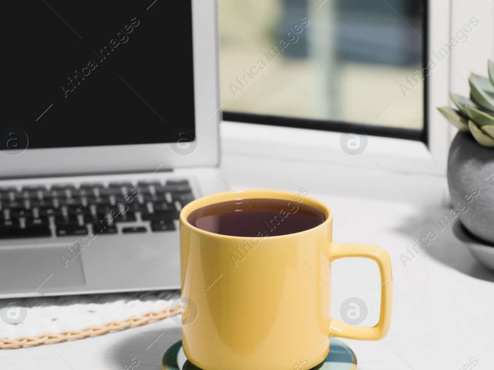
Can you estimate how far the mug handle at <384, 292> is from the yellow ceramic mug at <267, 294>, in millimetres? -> 74 millimetres
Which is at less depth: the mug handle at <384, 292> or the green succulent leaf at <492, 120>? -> the mug handle
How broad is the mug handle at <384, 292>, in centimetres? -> 3.8 centimetres
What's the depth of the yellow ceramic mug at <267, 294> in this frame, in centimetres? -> 59.6 centimetres
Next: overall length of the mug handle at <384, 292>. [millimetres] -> 54 millimetres
